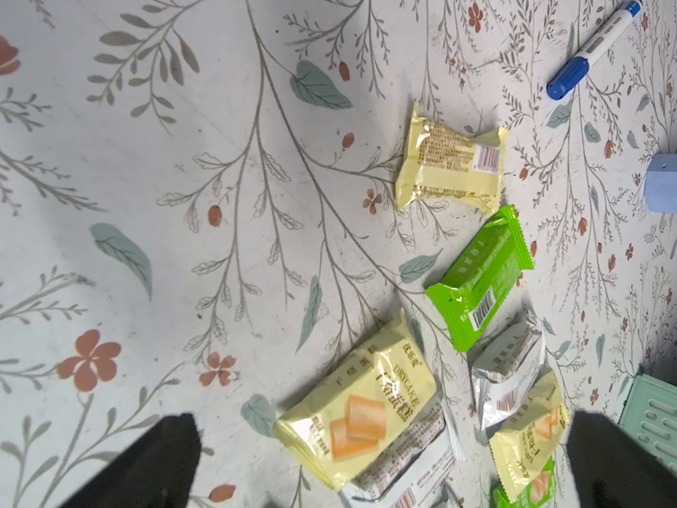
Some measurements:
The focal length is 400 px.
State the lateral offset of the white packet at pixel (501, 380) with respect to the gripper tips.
right: 8 cm
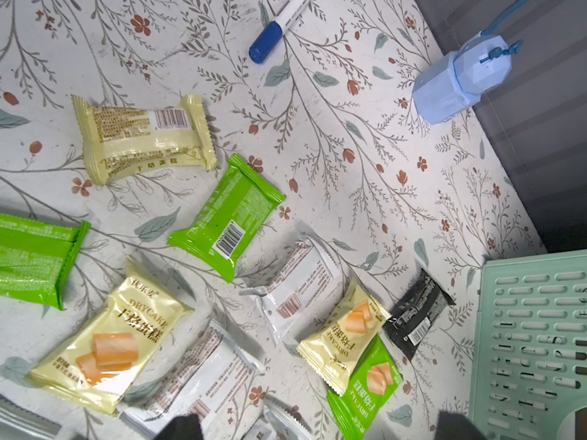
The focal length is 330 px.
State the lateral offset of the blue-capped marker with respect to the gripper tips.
left: 3 cm
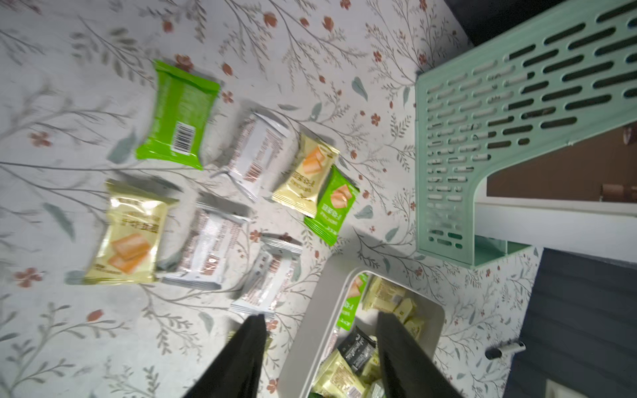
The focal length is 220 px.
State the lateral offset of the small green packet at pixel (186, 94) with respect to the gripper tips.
left: 12 cm
